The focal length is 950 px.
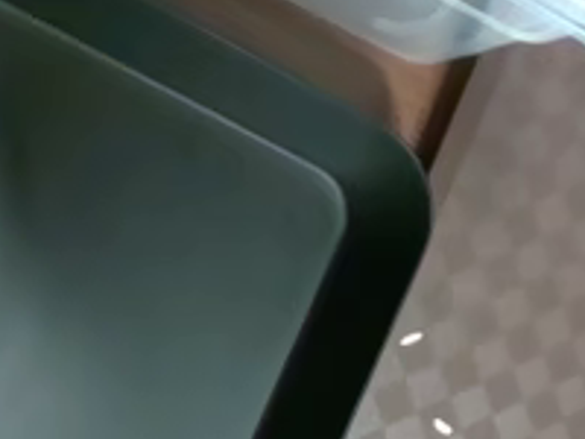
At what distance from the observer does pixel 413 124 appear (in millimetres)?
305

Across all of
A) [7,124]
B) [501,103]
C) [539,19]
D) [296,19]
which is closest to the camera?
[539,19]

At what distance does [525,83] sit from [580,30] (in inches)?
4.02

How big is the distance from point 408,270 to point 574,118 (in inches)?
3.69

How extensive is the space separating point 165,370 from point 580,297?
14.4 centimetres

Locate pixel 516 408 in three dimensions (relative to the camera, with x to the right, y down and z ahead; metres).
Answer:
(0.076, 0.064, 0.314)

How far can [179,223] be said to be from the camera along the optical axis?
0.281 metres

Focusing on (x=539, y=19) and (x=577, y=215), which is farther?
(x=577, y=215)

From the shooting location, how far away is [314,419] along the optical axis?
0.906 ft

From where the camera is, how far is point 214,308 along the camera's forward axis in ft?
0.931

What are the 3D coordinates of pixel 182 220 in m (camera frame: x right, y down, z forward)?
(-0.032, 0.001, 0.282)

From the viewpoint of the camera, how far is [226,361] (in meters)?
0.284

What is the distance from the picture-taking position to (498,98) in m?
0.314

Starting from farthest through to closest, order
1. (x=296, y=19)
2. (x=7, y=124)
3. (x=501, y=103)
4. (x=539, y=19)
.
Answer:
(x=501, y=103), (x=296, y=19), (x=7, y=124), (x=539, y=19)

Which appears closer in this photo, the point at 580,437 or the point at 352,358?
the point at 352,358

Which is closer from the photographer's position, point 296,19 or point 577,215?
point 296,19

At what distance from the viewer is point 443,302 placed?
30.7cm

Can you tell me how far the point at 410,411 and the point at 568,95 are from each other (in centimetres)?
11.9

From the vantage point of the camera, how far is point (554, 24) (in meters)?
0.222

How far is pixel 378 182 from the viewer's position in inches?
11.00

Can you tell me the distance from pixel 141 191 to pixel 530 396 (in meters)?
0.147

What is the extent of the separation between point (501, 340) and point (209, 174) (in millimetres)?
112

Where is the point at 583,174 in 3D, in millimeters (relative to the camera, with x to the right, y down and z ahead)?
(99, -15, 324)
